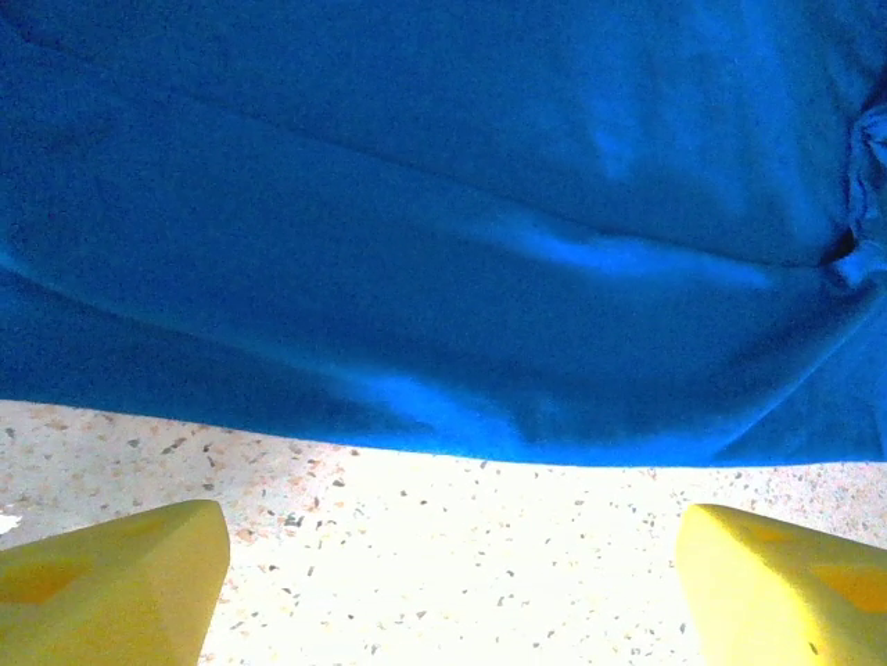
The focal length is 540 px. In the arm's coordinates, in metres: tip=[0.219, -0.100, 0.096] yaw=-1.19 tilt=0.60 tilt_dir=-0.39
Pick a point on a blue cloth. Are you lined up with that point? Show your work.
Blue cloth: at (571, 232)
Going straight down, the gripper lands at: (336, 429)
Error right in the image ~ 0.087 m
Error up in the image ~ 0.065 m
Image right, in the arm's axes = (cos(yaw), sin(yaw)) = (cos(-1.19), sin(-1.19)) = (0.372, -0.928)
Image up, in the arm's axes = (-sin(yaw), cos(yaw)) = (0.928, 0.372)
Move = error right * image right + error up * image up = 0.087 * (0.372, -0.928) + 0.065 * (0.928, 0.372) = (0.093, -0.057) m
Goal = tip + move = (0.219, -0.100) + (0.093, -0.057) = (0.312, -0.157) m
Distance to move = sqrt(0.093**2 + (-0.057)**2) = 0.109 m
Lined up (within 0.02 m)? 0.109 >= 0.02, so no
